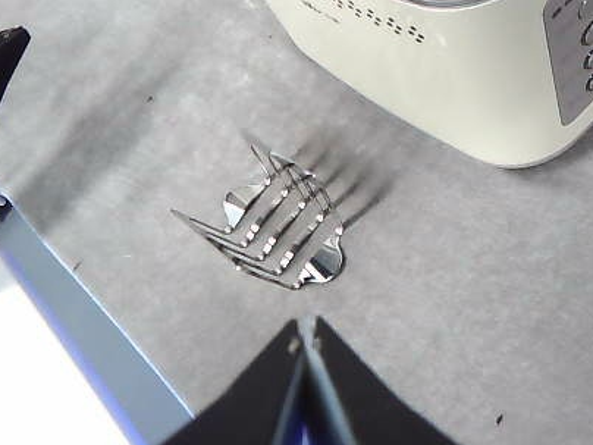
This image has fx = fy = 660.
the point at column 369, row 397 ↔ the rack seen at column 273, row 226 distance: 38.2 cm
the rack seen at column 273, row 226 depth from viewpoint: 47.7 cm
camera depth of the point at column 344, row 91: 49.5 cm
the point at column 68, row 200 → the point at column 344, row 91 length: 25.8 cm
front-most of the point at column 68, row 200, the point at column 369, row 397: The point at column 369, row 397
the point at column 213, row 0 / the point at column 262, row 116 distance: 14.5 cm
